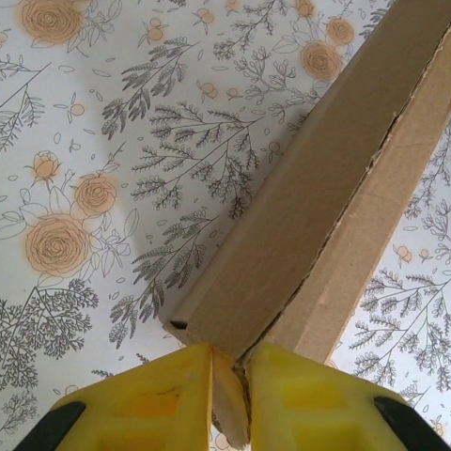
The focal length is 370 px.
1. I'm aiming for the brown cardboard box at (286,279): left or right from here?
right
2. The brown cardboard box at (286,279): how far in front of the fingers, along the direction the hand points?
9 mm
